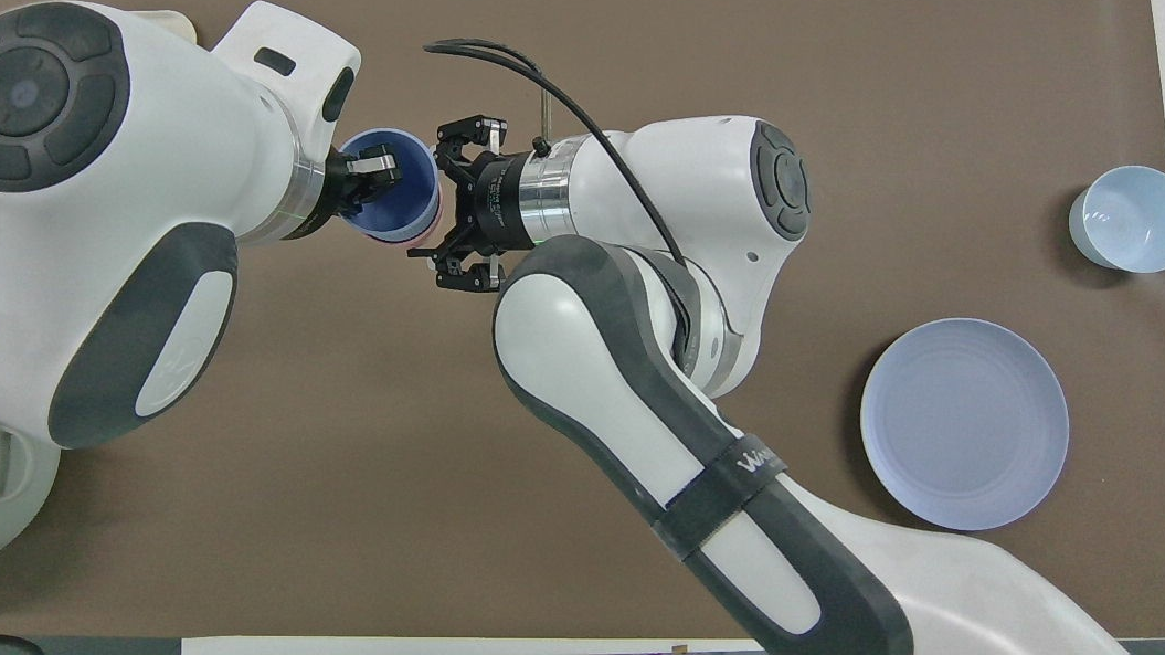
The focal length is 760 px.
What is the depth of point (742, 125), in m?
0.42
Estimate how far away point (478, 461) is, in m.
0.84
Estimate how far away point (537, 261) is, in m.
0.40
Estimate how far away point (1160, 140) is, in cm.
87.5
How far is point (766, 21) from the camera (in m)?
0.89
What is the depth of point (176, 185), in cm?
29.1
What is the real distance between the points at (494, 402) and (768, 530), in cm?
53.8
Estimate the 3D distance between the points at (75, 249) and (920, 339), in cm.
83.5
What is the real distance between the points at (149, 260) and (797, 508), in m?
0.29
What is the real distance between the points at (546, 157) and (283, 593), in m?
0.59
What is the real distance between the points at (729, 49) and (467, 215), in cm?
46.1
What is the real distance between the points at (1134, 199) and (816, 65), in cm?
38.2
